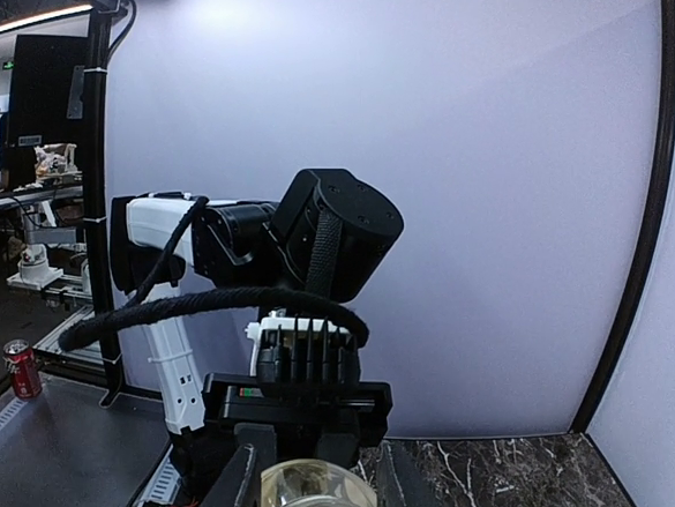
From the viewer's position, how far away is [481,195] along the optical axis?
597mm

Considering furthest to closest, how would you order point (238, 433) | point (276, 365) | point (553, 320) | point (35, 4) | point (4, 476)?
point (35, 4) → point (553, 320) → point (4, 476) → point (238, 433) → point (276, 365)

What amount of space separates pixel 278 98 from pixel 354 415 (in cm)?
48.7

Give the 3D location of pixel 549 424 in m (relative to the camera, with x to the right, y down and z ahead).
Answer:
(0.474, 0.372, 0.733)

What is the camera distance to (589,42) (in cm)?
51.7

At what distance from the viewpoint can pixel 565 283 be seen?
644mm

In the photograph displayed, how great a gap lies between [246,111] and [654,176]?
0.741 metres

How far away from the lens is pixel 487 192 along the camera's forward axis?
1.951ft

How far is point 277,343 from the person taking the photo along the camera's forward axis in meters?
0.135

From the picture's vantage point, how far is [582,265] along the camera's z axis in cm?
63.6

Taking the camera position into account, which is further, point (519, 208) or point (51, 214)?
point (51, 214)

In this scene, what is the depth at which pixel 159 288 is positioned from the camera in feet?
1.478

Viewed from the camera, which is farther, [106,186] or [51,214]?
[51,214]

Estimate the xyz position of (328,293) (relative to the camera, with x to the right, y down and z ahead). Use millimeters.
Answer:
(-5, 22, 213)

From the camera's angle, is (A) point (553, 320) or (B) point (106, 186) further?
(A) point (553, 320)

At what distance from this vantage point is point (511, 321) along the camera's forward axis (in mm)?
660

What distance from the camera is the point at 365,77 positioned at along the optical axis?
0.543 metres

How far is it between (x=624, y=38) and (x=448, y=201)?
0.470m

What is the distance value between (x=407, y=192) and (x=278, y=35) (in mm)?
309

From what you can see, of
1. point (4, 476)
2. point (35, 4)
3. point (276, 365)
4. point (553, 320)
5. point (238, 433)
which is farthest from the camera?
point (35, 4)

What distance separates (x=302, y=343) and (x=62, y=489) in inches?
23.78

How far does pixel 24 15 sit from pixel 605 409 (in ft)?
17.145

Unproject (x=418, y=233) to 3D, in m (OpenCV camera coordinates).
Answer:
(0.127, -0.031, 0.613)
